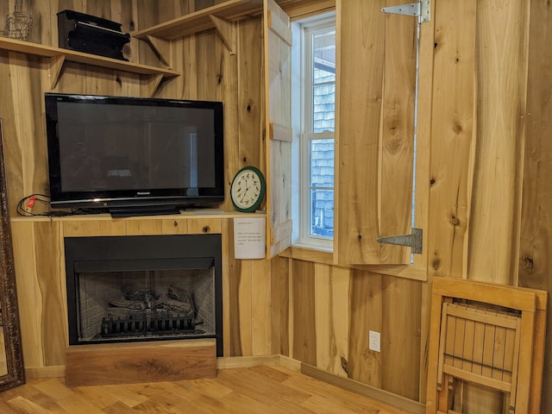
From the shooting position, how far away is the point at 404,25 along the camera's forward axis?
1.98 m

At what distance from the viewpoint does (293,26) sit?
253cm

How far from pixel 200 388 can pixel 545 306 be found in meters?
1.78

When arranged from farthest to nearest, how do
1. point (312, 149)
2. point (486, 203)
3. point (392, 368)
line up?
point (312, 149), point (392, 368), point (486, 203)

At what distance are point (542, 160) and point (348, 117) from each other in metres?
0.86

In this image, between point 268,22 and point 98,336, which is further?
point 98,336

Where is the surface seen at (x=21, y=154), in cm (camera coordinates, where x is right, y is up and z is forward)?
(-153, 31, 258)

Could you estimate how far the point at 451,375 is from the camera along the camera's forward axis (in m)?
1.98

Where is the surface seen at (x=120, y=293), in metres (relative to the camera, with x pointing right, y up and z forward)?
(-1.06, -0.59, 2.91)

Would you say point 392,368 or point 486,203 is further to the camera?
point 392,368

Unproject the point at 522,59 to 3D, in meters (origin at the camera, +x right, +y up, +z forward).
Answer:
(1.00, 0.60, 1.75)

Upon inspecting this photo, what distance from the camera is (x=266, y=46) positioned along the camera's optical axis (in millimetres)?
2158

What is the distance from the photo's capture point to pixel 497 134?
183 cm

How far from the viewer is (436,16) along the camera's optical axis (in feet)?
6.31

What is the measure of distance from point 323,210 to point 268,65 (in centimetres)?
92

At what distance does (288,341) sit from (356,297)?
59cm

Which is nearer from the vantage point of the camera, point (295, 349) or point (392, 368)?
point (392, 368)

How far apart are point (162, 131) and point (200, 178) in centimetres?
37

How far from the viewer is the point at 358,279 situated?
91.5 inches

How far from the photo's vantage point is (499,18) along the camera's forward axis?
1786mm

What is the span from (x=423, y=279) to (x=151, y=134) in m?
1.77

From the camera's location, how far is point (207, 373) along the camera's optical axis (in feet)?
8.32

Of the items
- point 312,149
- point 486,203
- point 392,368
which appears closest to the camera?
point 486,203
